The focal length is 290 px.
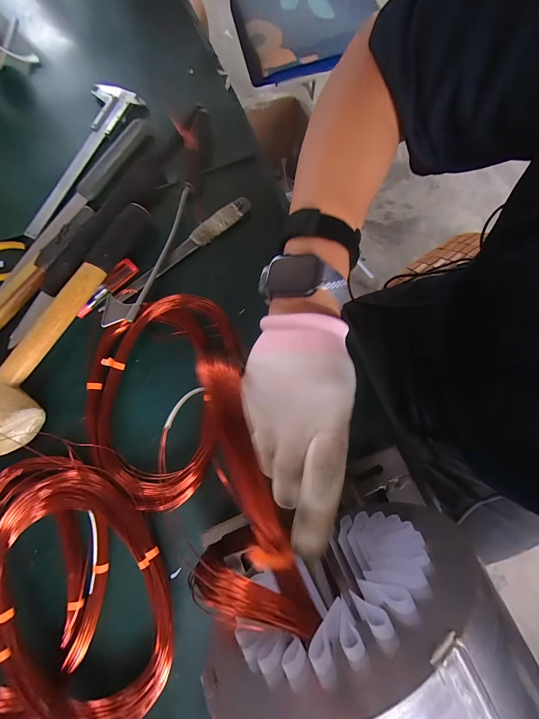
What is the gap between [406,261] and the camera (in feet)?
4.006

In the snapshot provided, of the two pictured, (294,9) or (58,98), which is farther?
(294,9)

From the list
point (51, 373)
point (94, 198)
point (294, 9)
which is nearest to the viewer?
point (51, 373)

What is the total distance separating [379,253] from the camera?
47.97 inches

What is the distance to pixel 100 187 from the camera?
33.9 centimetres

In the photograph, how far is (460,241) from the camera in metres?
0.637

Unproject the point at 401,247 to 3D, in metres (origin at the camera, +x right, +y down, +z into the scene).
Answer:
(0.574, -0.484, 1.235)

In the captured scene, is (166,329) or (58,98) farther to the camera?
(58,98)

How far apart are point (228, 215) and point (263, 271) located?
0.476ft

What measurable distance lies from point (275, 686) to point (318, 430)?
109 millimetres

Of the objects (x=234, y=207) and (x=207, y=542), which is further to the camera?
(x=234, y=207)

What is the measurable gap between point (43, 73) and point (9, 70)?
0.139ft

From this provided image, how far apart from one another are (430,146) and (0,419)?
1.430 ft

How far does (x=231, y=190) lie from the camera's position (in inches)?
13.97

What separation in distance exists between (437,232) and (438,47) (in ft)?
4.170

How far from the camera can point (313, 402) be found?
17.0 centimetres

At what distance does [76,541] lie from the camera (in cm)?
29.0

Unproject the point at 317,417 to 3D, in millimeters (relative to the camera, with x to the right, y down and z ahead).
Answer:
(28, 34, 167)

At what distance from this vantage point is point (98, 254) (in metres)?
0.306

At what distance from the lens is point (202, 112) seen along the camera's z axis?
346mm

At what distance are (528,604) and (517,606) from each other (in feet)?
0.123

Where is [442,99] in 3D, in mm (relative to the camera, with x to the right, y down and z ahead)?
(125, -187, 206)

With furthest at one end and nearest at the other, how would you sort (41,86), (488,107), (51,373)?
(41,86) > (51,373) > (488,107)
